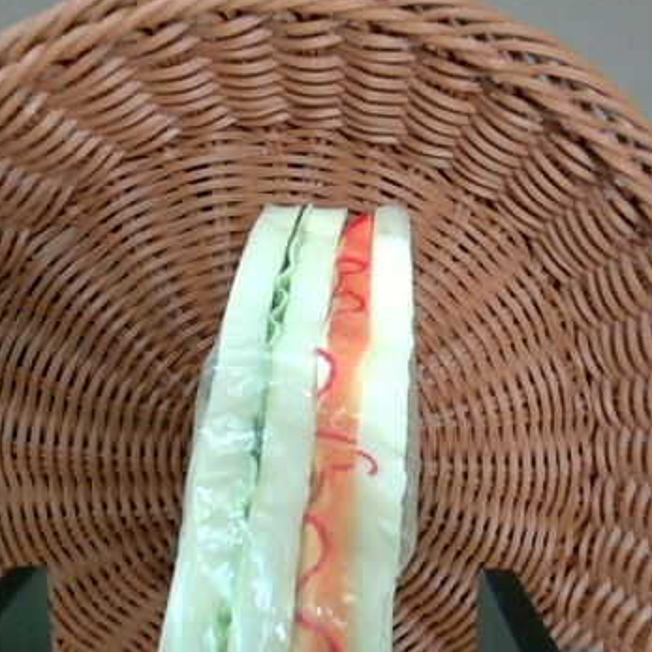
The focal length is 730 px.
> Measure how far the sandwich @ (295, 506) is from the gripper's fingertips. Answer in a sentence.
The Euclidean distance from the gripper fingertips to the sandwich @ (295, 506) is 1.9 centimeters.
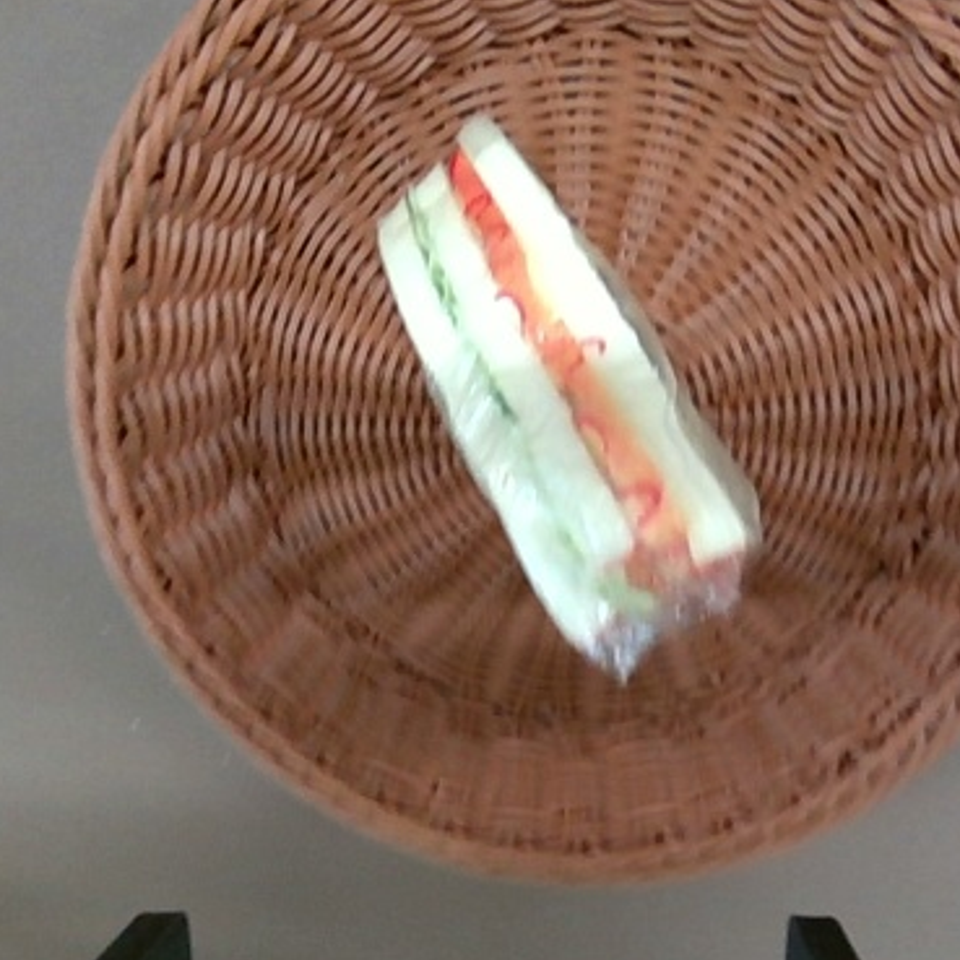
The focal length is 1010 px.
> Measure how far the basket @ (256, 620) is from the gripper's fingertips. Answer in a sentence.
The Euclidean distance from the gripper fingertips to the basket @ (256, 620) is 19.6 centimeters.
